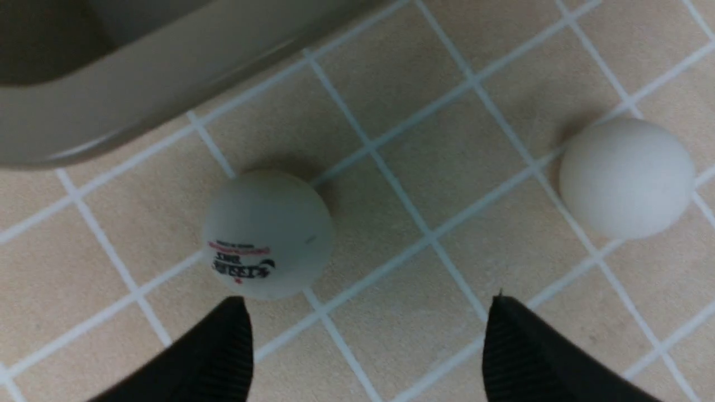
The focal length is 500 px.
For the logo ball at [268, 234] and the light coffee tablecloth at [447, 168], which is farther from the camera? -> The light coffee tablecloth.
In the actual world, the logo ball at [268, 234] is how far from the plain ball at [625, 178] (millimetres)? -> Approx. 113 mm.
gripper aperture needed for the logo ball at [268, 234] (millimetres)? -> Approx. 38 mm.
Please tell me the depth of the plain ball at [625, 178] as seen from the camera. In millimetres, please. -> Approx. 161 mm.
